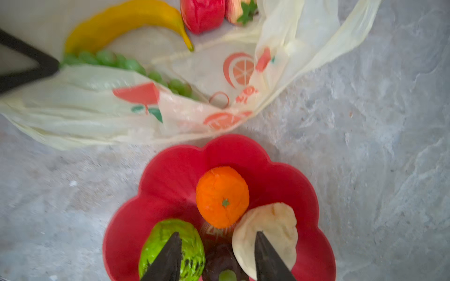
Prompt: Which of the curved yellow banana or the green kiwi-like ball leaves more empty space between itself and the top of the image?
Response: the green kiwi-like ball

Prompt: If y coordinates were measured upward from the bottom edge of the photo, which of the orange seen at (223, 197) or the curved yellow banana would have the larger y?
Response: the curved yellow banana

Prompt: A crop window is centered on the green kiwi-like ball. To re-center it on the strawberry seen at (239, 10), which way should it slide, right or left?
Response: right

Prompt: To approach the green kiwi-like ball from the side facing the strawberry seen at (239, 10), do I come in from the left or right, in the camera view?
Response: right

Prompt: If a banner gradually covered the image from the top down, which of the cream bulb or the strawberry seen at (239, 10) would be hidden first?
Response: the strawberry

